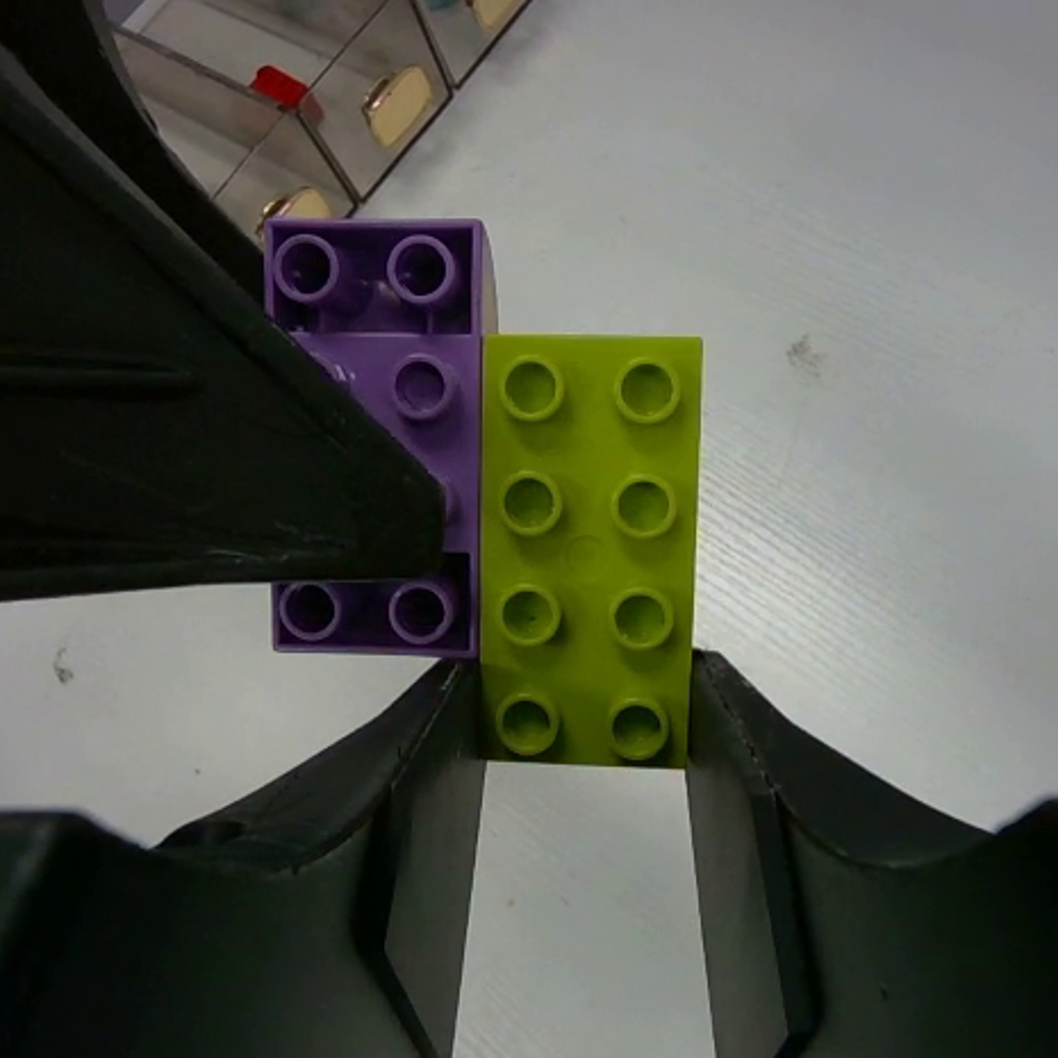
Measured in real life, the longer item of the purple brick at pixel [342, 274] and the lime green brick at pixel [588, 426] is the lime green brick.
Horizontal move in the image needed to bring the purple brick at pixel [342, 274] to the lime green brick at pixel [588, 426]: right.
